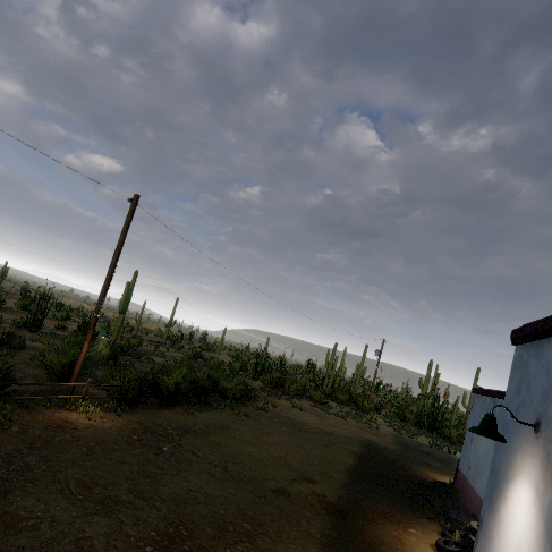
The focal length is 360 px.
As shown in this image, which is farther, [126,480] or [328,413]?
[328,413]

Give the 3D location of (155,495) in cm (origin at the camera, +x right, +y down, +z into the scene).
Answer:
(-250, 459, 711)

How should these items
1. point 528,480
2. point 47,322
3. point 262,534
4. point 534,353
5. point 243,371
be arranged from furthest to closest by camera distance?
point 47,322 → point 243,371 → point 262,534 → point 534,353 → point 528,480

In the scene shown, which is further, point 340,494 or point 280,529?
point 340,494

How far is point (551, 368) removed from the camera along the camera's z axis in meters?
4.69

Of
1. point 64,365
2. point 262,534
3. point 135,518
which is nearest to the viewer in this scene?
point 135,518

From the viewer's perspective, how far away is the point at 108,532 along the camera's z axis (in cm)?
550

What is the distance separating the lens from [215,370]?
90.3ft

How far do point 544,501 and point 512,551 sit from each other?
3.24 ft

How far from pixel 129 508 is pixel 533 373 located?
280 inches

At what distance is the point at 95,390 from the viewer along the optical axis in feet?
49.7

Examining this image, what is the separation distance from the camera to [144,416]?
12924mm

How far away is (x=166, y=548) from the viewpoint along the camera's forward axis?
18.3 feet

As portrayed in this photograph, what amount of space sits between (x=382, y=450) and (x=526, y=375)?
1503cm

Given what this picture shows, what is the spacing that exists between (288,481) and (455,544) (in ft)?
14.2

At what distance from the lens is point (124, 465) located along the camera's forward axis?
26.6ft

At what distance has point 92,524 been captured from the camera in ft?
18.3

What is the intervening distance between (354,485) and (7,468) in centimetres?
960

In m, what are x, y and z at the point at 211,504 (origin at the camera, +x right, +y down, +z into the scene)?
(-1.39, 4.92, 7.37)

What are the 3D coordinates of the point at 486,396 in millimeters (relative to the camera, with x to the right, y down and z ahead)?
(7821, 4594, 13687)

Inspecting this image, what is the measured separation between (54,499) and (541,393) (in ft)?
25.6

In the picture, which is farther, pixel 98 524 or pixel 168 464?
pixel 168 464

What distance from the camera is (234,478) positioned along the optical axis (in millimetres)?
9125
